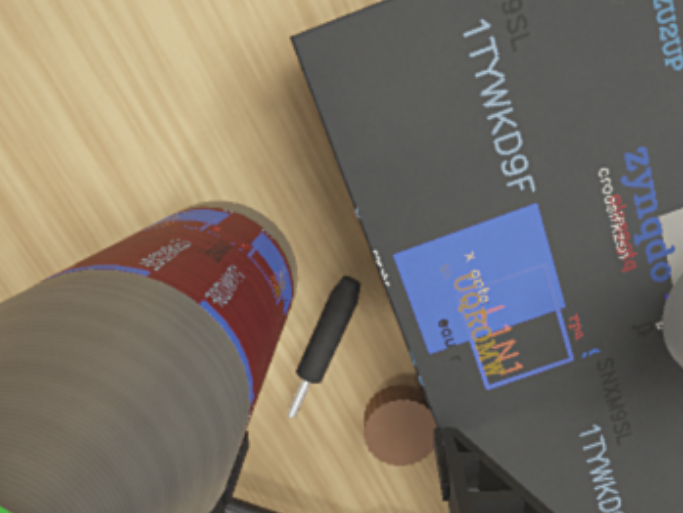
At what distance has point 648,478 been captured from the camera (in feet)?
0.551

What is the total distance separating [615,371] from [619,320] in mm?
16

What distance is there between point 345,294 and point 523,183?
0.241ft

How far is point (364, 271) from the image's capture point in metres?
0.201

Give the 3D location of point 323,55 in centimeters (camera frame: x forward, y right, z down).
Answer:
(14.2, -0.4, -5.0)

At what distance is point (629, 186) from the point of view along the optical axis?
5.78 inches

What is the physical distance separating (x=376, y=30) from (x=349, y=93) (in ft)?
0.053

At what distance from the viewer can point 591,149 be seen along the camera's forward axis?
145 millimetres

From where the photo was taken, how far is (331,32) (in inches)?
5.54

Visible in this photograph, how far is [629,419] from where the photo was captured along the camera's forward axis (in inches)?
6.43

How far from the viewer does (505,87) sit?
142 millimetres

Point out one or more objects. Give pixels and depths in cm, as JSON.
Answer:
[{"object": "plug", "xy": [325, 337], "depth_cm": 19.6}, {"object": "cap", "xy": [400, 425], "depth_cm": 20.2}, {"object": "box", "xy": [591, 198], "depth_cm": 14.8}, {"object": "bottle", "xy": [77, 435], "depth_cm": 7.6}]

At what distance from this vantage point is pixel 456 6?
13.8 centimetres

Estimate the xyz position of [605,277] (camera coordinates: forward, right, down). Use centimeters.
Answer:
(15.3, 7.5, 0.6)
